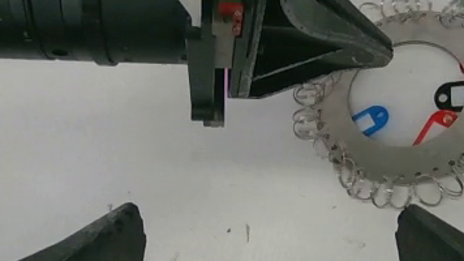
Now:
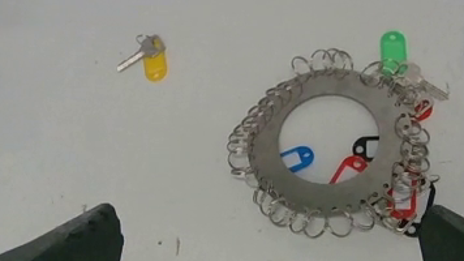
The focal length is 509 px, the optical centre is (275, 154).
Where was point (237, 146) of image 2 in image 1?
[304, 115]
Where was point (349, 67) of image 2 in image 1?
[427, 7]
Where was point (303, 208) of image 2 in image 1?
[381, 177]
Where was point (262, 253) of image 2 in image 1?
[341, 232]
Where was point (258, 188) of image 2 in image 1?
[331, 159]
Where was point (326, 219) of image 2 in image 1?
[411, 188]
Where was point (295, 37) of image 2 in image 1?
out of view
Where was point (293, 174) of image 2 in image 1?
[369, 138]
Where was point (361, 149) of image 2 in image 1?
[445, 97]
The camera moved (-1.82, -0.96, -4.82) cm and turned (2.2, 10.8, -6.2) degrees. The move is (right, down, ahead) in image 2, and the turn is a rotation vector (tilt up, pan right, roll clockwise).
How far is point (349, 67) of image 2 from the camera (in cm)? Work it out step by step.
In image 1: (427, 7)
Lens distortion: small
Corrected for the turn = (427, 7) rotated by (-2.2, -10.8, 6.2) degrees = (339, 45)
Parallax in y = 45 - 67 = -22 px
Pixels from centre = 45 - 154 = -109 px
Depth = (focal length * move down - pixels from centre * move ahead) / parallax = (509 * (-0.96) - (-109) * (-4.82)) / (-22) = (-488.64 - 525.38) / (-22) = -1014.02 / (-22) = 46.1 cm
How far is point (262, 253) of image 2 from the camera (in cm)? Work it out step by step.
In image 1: (341, 232)
Lens distortion: small
Corrected for the turn = (341, 232) rotated by (-2.2, -10.8, 6.2) degrees = (235, 253)
Parallax in x = 235 - 262 = -27 px
Pixels from centre = 235 - 275 = -40 px
Depth = (focal length * move right - pixels from centre * move ahead) / parallax = (509 * (-1.82) - (-40) * (-4.82)) / (-27) = (-926.38 - 192.8) / (-27) = -1119.18 / (-27) = 41.5 cm
